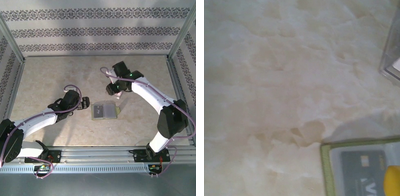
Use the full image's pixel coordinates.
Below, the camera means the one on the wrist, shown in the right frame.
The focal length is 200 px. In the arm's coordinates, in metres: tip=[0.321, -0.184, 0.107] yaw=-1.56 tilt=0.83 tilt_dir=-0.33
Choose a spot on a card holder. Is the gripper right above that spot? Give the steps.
Card holder: at (325, 191)
Spot straight below the gripper: (251, 170)
Error right in the image ~ 0.075 m
Error up in the image ~ -0.020 m
Image right, in the arm's axes = (cos(yaw), sin(yaw)) = (cos(-1.56), sin(-1.56)) = (0.011, -1.000)
Image up, in the arm's axes = (-sin(yaw), cos(yaw)) = (1.000, 0.011)
Move = error right * image right + error up * image up = 0.075 * (0.011, -1.000) + (-0.020) * (1.000, 0.011) = (-0.019, -0.075) m
Target = tip + move = (0.321, -0.184) + (-0.019, -0.075) = (0.302, -0.259) m
Length of the move = sqrt((-0.019)**2 + (-0.075)**2) = 0.077 m
Lined up (within 0.02 m)? 0.077 >= 0.02, so no
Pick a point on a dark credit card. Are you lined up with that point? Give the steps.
Dark credit card: at (363, 181)
Spot straight below the gripper: (251, 170)
Error right in the image ~ 0.112 m
Error up in the image ~ -0.010 m
Image right, in the arm's axes = (cos(yaw), sin(yaw)) = (cos(-1.56), sin(-1.56)) = (0.011, -1.000)
Image up, in the arm's axes = (-sin(yaw), cos(yaw)) = (1.000, 0.011)
Move = error right * image right + error up * image up = 0.112 * (0.011, -1.000) + (-0.010) * (1.000, 0.011) = (-0.009, -0.112) m
Target = tip + move = (0.321, -0.184) + (-0.009, -0.112) = (0.312, -0.296) m
Length of the move = sqrt((-0.009)**2 + (-0.112)**2) = 0.112 m
Lined up (within 0.02 m)? 0.112 >= 0.02, so no
